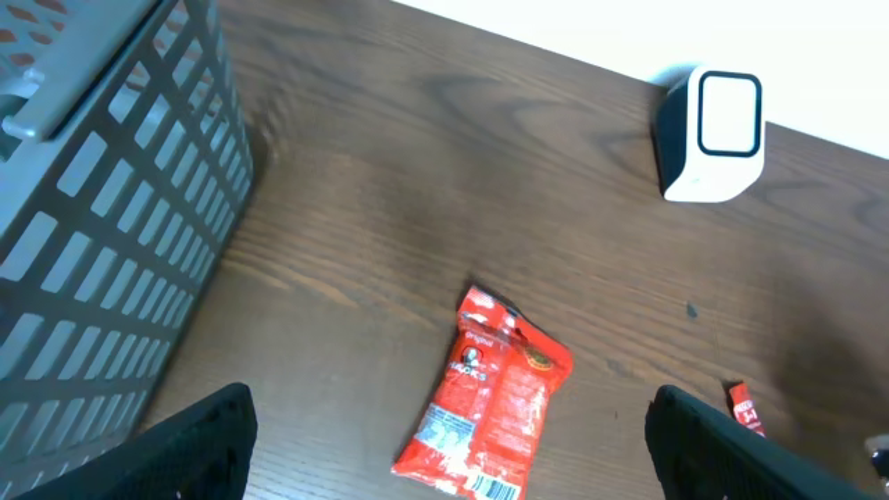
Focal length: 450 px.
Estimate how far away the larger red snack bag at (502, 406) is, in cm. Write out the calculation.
Physical size ~ 9.4 cm
Endpoints: (439, 380), (543, 423)
Size in the image = sqrt((543 - 439)**2 + (423 - 380)**2) = 113 px
Distance = focal length * physical size / size in the image = 450 * 9.4 / 113 = 37.4 cm
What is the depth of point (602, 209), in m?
0.484
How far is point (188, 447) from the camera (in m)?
0.073
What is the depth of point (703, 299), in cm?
47.0
